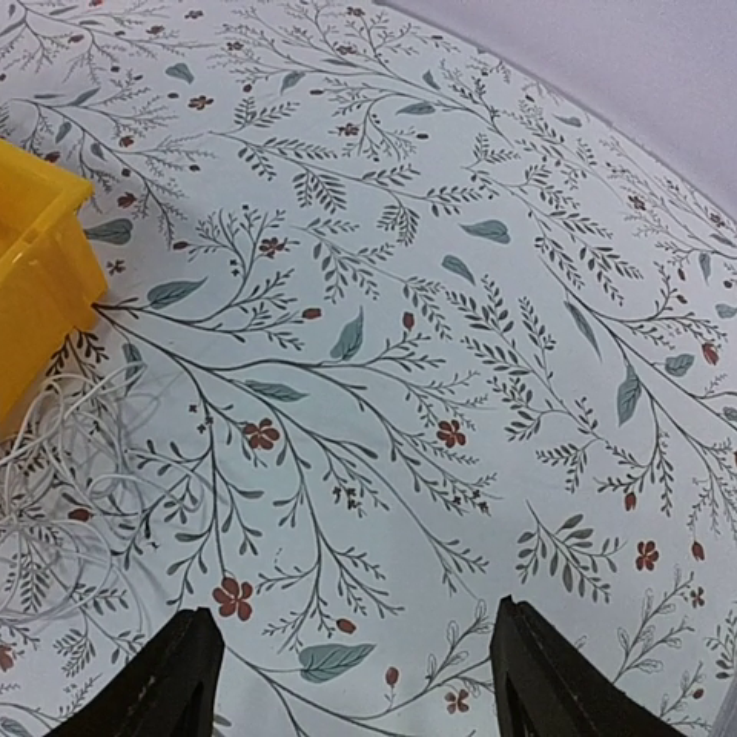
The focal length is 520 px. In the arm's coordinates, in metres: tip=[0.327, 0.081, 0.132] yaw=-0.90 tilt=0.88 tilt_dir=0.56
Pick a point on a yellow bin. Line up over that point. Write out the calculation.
Yellow bin: at (11, 292)
Going straight down, the gripper lands at: (314, 611)
Gap right in the image ≈ -0.126 m
Gap up in the image ≈ 0.113 m
Image right, in the arm's axes = (cos(yaw), sin(yaw)) = (cos(-0.90), sin(-0.90)) = (0.622, -0.783)
Image up, in the arm's axes = (-sin(yaw), cos(yaw)) = (0.783, 0.622)
Move = gap right * image right + gap up * image up = -0.126 * (0.622, -0.783) + 0.113 * (0.783, 0.622) = (0.010, 0.169) m
New position = tip + move = (0.327, 0.081) + (0.010, 0.169) = (0.337, 0.250) m
Distance to move = sqrt(0.010^2 + 0.169^2) = 0.169 m
Lined up to begin with (within 0.02 m)? 0.169 >= 0.02, so no
